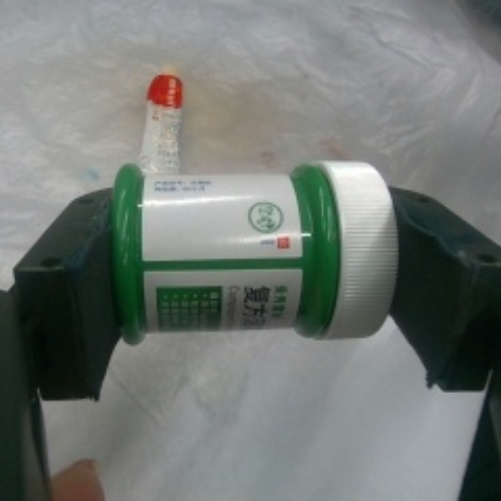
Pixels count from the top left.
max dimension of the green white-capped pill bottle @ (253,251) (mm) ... 51
